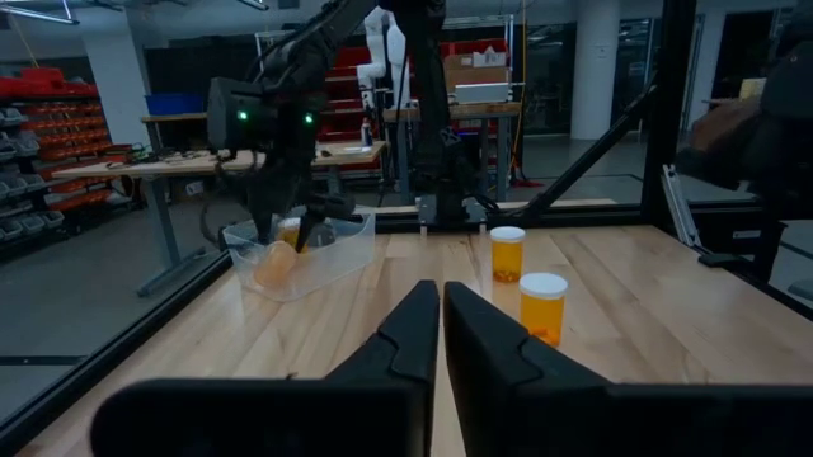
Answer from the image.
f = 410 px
**How much more must the gripper move forward for its fingers to be level with the white cap at (540, 284)?**
26.6 cm.

**how far left-right is the white cap at (540, 284) relative to the hand**
11.8 cm right.

